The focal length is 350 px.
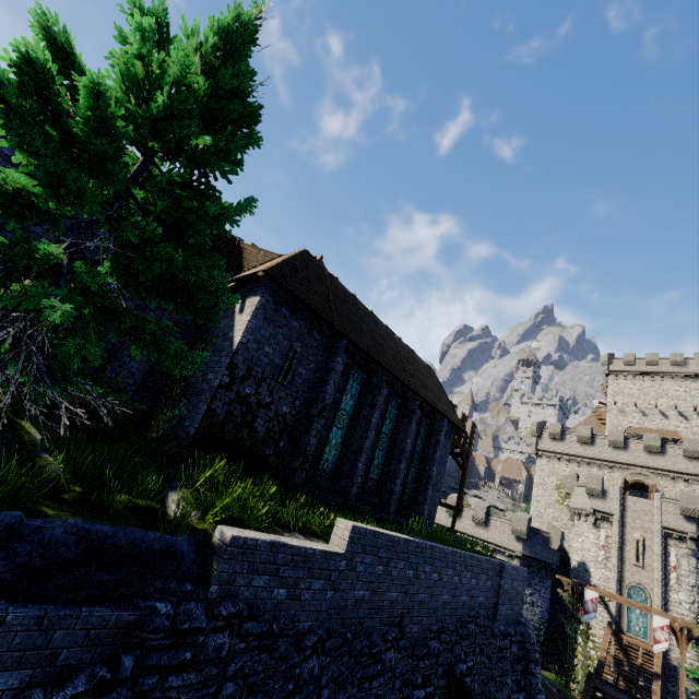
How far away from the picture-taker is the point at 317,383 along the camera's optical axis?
13312 millimetres

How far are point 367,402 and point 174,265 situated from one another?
1114 cm

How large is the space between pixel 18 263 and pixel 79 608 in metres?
4.32

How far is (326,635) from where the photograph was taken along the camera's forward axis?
7285mm

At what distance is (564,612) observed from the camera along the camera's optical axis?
34094mm

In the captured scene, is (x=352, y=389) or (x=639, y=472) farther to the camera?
(x=639, y=472)

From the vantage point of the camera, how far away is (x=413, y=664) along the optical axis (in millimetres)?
9391

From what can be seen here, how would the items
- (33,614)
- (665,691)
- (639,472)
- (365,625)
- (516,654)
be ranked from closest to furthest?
1. (33,614)
2. (365,625)
3. (516,654)
4. (665,691)
5. (639,472)

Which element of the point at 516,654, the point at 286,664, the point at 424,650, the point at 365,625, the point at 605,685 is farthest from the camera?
the point at 605,685

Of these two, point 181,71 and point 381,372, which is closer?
point 181,71

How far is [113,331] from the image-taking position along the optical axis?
16.1 feet

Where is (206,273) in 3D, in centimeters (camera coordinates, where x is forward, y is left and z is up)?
(503, 205, 109)

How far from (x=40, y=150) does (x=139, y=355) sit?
305cm

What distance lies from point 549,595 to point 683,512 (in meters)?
14.0

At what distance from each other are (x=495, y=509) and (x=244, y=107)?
266 ft

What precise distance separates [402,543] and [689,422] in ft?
179

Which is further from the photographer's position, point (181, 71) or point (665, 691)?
point (665, 691)

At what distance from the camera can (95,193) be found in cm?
500

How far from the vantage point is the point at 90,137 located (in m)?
4.08

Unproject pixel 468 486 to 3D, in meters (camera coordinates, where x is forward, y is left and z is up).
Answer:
(78.00, -26.45, -30.59)

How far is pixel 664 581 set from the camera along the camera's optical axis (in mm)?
29734

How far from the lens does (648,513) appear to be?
106ft

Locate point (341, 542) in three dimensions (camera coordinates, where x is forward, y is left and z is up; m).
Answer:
(7.89, 0.19, -4.35)
